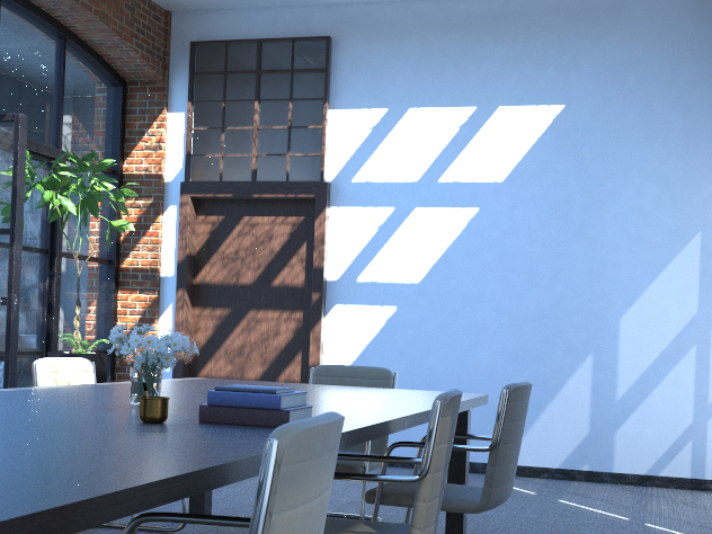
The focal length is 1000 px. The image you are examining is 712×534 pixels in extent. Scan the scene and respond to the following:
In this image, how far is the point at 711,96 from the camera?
7.95 m

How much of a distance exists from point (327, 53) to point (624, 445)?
418 centimetres

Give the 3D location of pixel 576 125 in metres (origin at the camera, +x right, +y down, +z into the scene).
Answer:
(1.81, -1.15, 8.23)

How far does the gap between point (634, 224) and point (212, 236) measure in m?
3.73

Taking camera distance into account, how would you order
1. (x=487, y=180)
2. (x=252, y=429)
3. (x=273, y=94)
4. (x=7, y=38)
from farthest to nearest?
1. (x=273, y=94)
2. (x=487, y=180)
3. (x=7, y=38)
4. (x=252, y=429)

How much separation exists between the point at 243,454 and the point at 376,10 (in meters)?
7.04

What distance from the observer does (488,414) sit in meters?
8.25

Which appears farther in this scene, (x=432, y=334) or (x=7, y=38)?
(x=432, y=334)

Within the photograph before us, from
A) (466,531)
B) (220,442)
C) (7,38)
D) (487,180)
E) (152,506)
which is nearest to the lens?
(152,506)

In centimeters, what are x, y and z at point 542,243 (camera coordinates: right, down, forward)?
(154, -19, 824)

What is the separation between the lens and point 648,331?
312 inches

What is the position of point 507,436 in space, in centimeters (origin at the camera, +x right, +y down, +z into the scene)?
(67, 74, 433)

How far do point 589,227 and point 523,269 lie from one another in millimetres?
639

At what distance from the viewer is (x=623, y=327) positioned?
7.99m

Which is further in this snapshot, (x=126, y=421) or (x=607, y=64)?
(x=607, y=64)

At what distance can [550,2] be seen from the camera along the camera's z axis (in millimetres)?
8386

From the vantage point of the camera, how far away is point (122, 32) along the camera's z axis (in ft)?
28.3

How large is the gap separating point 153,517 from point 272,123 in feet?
22.3

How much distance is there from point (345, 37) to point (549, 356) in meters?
3.29

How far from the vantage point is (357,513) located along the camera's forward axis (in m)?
6.14

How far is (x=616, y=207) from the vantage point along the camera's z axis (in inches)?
318

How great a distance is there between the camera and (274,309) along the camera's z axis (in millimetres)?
8939

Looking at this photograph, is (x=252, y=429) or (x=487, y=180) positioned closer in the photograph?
(x=252, y=429)
